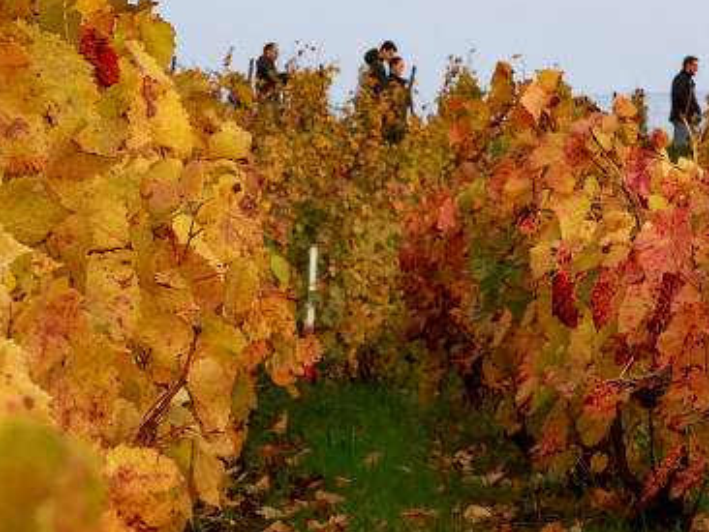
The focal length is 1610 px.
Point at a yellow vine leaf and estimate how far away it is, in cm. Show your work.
Location: (146, 488)
Opposite edges: (107, 451), (183, 521)
Apparent size = √((183 - 107)² + (521 - 451)²) = 103 px
Physical size ≈ 9.5 cm
Distance from the camera = focal length · physical size / apparent size = 1610 · 9.5 / 103 = 148.5 cm
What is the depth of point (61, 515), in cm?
83.3
